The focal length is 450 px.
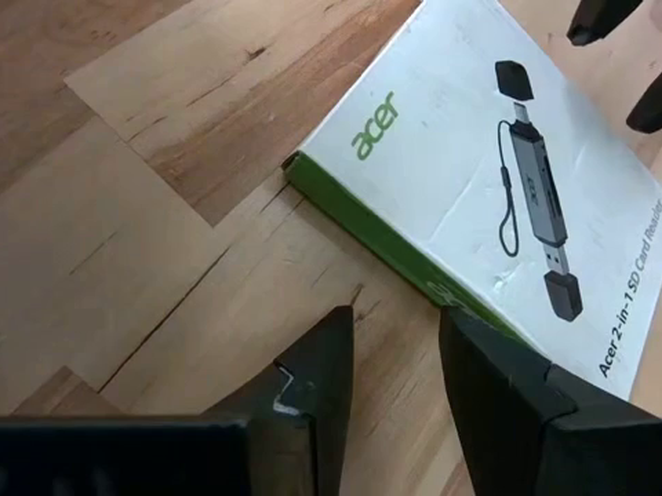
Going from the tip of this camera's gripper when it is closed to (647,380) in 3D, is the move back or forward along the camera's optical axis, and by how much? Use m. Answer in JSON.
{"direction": "forward", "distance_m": 0.047}

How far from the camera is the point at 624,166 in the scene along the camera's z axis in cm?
15.0

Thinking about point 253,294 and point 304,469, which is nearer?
point 304,469

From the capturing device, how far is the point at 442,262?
109 millimetres

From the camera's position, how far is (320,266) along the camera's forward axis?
0.383 ft

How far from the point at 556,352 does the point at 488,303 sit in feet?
0.086

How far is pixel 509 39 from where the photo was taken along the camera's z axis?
138mm

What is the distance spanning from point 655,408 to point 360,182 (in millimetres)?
144

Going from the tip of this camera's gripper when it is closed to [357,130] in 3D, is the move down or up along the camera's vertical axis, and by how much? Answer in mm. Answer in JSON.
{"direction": "up", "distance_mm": 48}

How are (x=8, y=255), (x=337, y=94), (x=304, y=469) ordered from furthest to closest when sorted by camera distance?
(x=337, y=94) > (x=8, y=255) > (x=304, y=469)

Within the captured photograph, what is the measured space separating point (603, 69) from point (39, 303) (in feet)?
0.677

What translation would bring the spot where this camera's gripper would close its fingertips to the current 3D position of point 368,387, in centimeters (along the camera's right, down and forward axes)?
(-0.9, 1.6, 0.5)

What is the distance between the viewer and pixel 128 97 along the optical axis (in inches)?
4.14

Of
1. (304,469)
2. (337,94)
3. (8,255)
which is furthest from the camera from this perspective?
(337,94)

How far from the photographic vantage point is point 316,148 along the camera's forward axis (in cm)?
10.2

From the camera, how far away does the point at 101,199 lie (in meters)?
0.101

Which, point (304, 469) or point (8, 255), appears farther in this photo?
point (8, 255)

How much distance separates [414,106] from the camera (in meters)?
0.116

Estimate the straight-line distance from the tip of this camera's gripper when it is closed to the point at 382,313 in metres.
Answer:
0.012

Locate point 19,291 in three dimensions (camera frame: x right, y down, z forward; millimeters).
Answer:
(-61, 9, 92)

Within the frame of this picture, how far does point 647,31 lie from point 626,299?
0.140 metres

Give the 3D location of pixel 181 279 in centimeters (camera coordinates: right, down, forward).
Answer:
(-3.4, 0.7, 10.4)

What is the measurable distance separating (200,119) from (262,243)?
0.111ft

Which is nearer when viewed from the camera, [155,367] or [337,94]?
[155,367]

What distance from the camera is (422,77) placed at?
0.393 feet

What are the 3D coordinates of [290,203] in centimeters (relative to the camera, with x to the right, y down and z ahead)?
(-1.0, -1.1, 11.6)

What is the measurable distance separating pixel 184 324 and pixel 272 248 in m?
0.027
